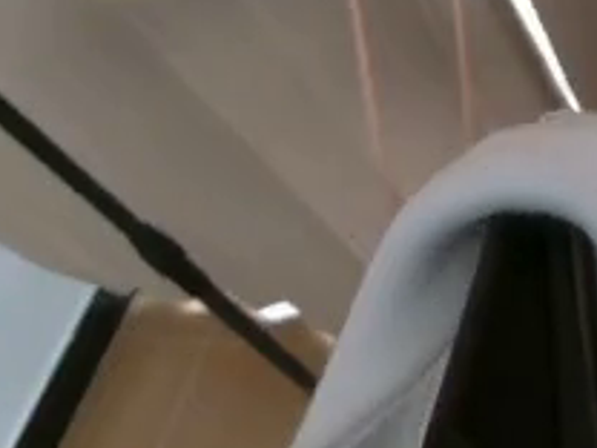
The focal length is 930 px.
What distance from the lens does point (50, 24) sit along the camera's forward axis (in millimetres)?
1106

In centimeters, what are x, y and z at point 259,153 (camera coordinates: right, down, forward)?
(-4.0, -8.6, 118.2)

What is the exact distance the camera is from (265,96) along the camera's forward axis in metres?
1.064

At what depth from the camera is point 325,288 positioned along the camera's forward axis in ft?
4.961

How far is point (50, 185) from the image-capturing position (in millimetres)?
1638

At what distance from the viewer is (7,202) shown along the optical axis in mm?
1765

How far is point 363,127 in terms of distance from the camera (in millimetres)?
1040

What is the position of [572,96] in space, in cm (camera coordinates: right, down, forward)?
(26.0, -12.3, 86.3)

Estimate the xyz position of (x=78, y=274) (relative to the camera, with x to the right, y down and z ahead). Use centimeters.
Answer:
(-41.5, 9.8, 202.1)

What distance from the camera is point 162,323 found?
2.166 metres

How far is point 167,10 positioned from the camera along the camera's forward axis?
98.8 centimetres

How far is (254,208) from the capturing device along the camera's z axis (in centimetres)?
132.9
